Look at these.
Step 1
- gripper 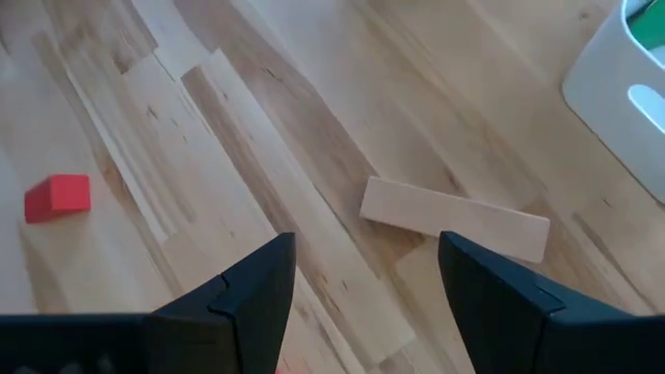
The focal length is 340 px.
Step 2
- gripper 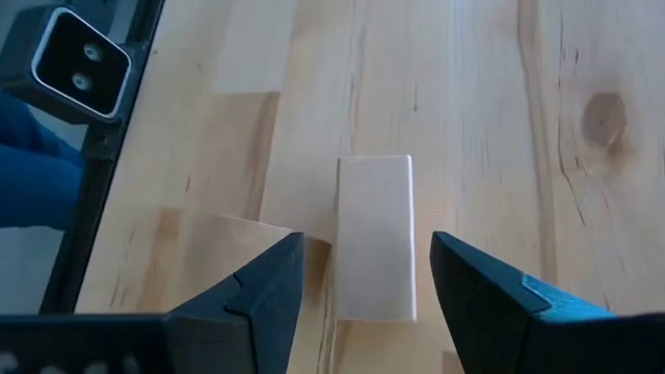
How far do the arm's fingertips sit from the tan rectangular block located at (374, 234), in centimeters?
1.5 cm.
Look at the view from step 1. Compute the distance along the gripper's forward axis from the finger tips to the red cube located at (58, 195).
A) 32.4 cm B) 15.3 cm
B
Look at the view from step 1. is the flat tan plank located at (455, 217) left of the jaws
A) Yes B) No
B
